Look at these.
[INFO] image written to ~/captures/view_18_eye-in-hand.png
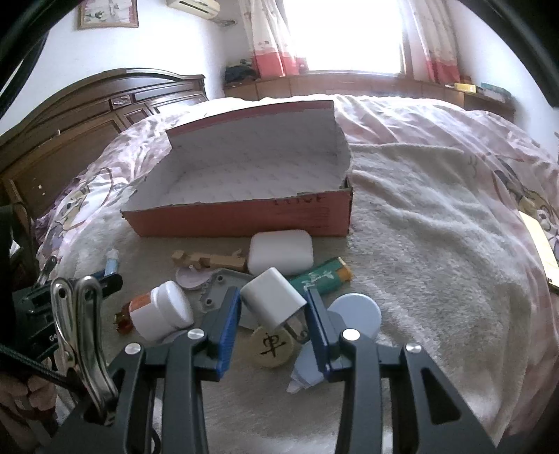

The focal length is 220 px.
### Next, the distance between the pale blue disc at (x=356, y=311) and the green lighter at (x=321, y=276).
around 0.039 m

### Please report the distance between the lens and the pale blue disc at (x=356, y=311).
around 0.134 m

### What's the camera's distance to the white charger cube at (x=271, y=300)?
around 0.107 m

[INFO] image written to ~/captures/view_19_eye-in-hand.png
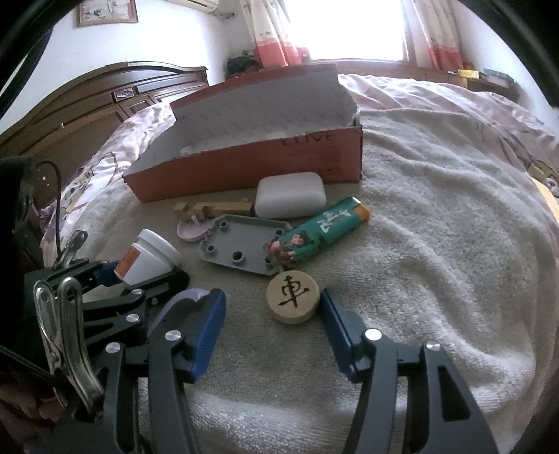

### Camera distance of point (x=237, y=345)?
around 0.112 m

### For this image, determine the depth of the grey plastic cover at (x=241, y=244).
around 0.154 m

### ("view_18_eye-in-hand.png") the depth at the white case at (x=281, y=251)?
around 0.176 m

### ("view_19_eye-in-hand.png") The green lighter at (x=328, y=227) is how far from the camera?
around 0.136 m

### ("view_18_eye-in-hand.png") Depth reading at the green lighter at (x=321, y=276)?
around 0.160 m

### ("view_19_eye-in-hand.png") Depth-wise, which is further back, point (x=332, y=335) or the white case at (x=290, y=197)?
the white case at (x=290, y=197)

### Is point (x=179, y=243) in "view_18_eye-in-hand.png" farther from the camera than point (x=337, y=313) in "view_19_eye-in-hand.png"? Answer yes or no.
yes

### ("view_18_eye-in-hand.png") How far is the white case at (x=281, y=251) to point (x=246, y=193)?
around 0.123 m

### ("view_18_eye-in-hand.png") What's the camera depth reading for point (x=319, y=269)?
around 0.165 m

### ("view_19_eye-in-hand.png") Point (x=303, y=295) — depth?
around 0.111 m

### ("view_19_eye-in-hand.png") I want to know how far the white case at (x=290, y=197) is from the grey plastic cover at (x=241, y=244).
around 0.050 m

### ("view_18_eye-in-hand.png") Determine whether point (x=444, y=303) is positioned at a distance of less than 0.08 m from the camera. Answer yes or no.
no

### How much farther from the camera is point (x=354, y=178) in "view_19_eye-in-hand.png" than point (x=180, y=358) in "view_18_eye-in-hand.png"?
0.110 m

